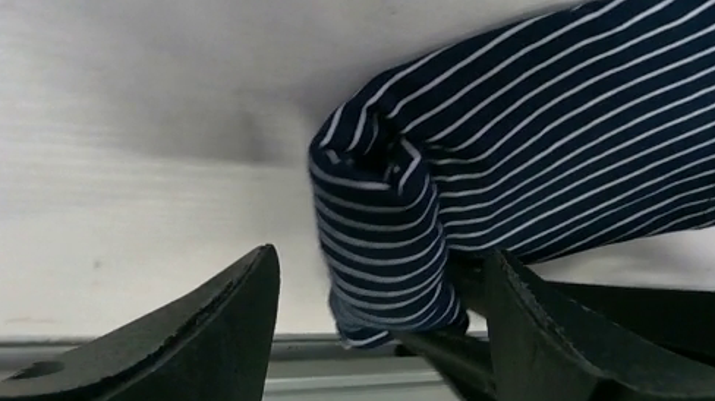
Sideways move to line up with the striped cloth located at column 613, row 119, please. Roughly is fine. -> 3 inches right
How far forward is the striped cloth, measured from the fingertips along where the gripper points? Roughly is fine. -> 2 inches
